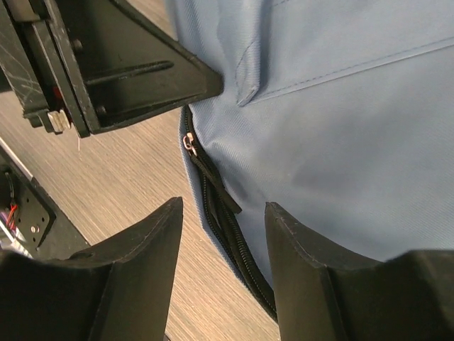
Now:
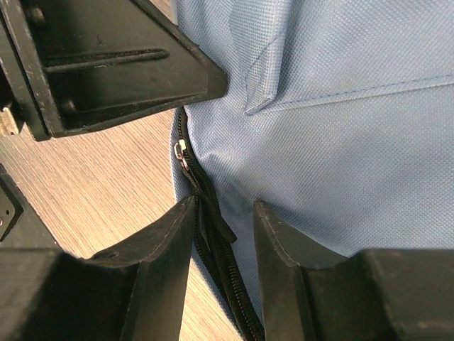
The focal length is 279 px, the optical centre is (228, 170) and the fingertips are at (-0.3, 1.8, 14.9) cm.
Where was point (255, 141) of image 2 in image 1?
[246, 125]
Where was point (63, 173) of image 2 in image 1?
[89, 180]
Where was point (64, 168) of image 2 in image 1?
[89, 174]
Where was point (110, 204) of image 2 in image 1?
[132, 203]
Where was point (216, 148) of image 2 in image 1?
[217, 137]
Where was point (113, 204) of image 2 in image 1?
[134, 202]
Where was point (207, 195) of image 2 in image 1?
[214, 177]
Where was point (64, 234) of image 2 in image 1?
[94, 234]
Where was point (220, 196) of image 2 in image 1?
[224, 177]
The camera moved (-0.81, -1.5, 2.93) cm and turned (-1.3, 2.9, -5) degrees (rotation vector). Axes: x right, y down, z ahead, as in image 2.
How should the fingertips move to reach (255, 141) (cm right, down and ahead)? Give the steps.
In image 1: (246, 125)
Lens distortion: small
Without the rotation = (246, 125) rotated by (1.3, -2.9, 5) degrees = (236, 120)
Disparity in y = 120 - 141 = -21 px
Pixels from centre = 120 - 170 = -50 px
Depth = (focal length * move down - pixels from centre * move ahead) / disparity = (279 * (-1.5) - (-50) * 2.93) / (-21) = (-418.5 - (-146.5)) / (-21) = -272 / (-21) = 13.0 cm
Right of the camera = (x - centre x) * depth / focal length = (255 - 228) * 13.0 / 279 = 1.3 cm
Down from the camera = (y - centre y) * depth / focal length = (141 - 170) * 13.0 / 279 = -1.4 cm
Offset = (right, down, depth) - fingertips = (1.3, -1.4, 13.0) - (-0.3, 1.8, 14.9) = (1.6, -3.2, -1.9) cm
Between the fingers? no
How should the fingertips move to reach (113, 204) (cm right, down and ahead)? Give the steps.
In image 1: (134, 202)
Lens distortion: small
Without the rotation = (134, 202) rotated by (1.3, -2.9, 5) degrees = (116, 187)
Disparity in y = 187 - 204 = -17 px
Pixels from centre = 187 - 170 = 17 px
Depth = (focal length * move down - pixels from centre * move ahead) / disparity = (279 * (-1.5) - 17 * 2.93) / (-17) = (-418.5 - 49.81) / (-17) = -468.31 / (-17) = 27.5 cm
Right of the camera = (x - centre x) * depth / focal length = (113 - 228) * 27.5 / 279 = -11.3 cm
Down from the camera = (y - centre y) * depth / focal length = (204 - 170) * 27.5 / 279 = 3.4 cm
Offset = (right, down, depth) - fingertips = (-11.3, 3.4, 27.5) - (-0.3, 1.8, 14.9) = (-11.0, 1.6, 12.6) cm
Between the fingers? no
